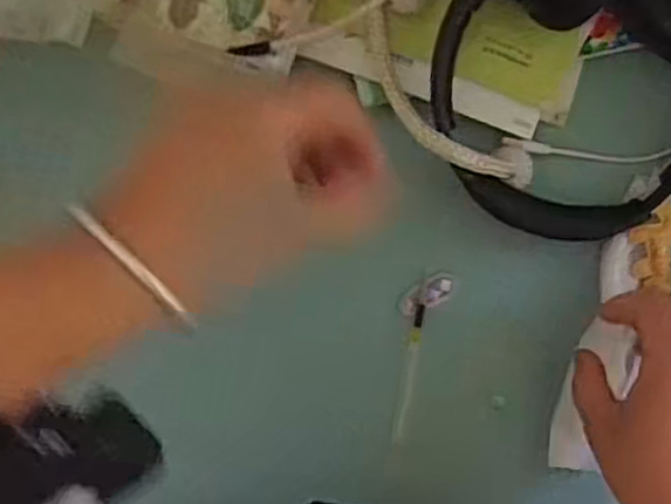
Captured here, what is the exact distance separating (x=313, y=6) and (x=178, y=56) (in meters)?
0.08

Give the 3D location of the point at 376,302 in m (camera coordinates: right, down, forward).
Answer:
(0.026, 0.030, 0.479)

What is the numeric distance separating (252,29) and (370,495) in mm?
258

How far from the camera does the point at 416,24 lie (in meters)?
0.45

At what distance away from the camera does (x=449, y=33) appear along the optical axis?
42.0 centimetres

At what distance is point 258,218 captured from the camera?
0.33m

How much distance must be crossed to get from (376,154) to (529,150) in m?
0.15

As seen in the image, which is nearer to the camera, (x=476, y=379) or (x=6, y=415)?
(x=6, y=415)

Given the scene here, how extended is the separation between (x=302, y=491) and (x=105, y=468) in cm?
17.5

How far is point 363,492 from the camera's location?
18.14 inches

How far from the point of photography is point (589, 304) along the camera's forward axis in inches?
18.16

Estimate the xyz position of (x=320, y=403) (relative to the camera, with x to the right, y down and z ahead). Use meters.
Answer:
(-0.005, 0.086, 0.468)

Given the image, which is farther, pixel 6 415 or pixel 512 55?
pixel 512 55

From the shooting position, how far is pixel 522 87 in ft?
1.50

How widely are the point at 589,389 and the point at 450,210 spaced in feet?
0.44

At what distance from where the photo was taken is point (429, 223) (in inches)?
18.80

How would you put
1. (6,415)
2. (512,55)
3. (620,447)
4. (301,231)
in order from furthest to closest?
(512,55), (620,447), (301,231), (6,415)

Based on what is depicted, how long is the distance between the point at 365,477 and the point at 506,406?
9.1 cm

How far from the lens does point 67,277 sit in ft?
1.03

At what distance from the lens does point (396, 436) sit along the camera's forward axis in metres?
0.47

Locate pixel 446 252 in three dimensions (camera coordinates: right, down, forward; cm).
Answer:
(6.8, 0.1, 47.7)

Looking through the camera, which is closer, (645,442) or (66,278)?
(66,278)

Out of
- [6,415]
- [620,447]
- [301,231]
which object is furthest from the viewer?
[620,447]
